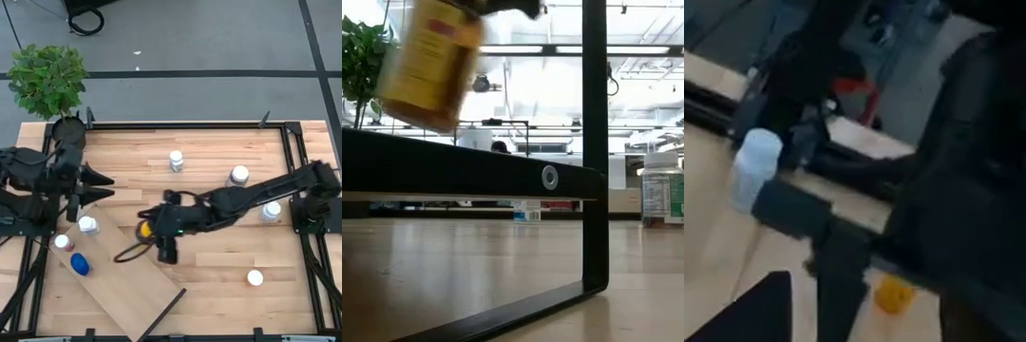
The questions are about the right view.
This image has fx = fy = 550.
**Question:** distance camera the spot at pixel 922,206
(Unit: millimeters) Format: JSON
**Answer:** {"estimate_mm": 254}

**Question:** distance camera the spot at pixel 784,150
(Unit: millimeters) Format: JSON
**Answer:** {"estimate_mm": 758}

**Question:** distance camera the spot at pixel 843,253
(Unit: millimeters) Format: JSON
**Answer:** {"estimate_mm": 255}

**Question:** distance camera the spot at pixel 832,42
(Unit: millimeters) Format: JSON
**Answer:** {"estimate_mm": 651}

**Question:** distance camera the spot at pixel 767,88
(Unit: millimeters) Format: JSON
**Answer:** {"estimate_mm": 723}

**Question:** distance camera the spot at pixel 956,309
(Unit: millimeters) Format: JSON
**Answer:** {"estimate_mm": 98}

